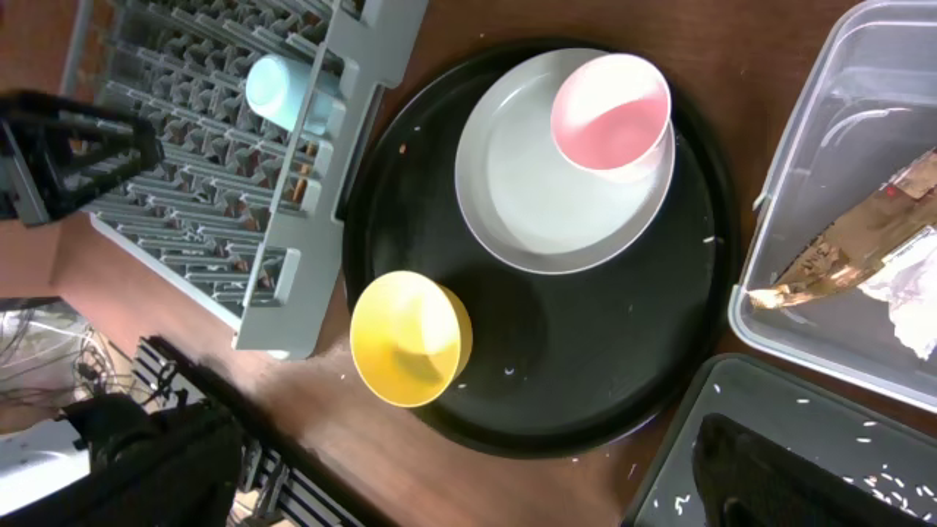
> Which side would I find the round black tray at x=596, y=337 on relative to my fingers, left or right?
right
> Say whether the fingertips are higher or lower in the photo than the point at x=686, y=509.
Higher.
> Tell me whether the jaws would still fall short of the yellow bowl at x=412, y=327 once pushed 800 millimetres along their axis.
No.
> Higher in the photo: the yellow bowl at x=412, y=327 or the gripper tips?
The yellow bowl at x=412, y=327.
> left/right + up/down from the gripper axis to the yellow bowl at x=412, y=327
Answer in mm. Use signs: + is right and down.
-54, 182
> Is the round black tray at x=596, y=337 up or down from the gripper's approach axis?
down
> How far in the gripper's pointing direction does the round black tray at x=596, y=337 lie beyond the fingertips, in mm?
259
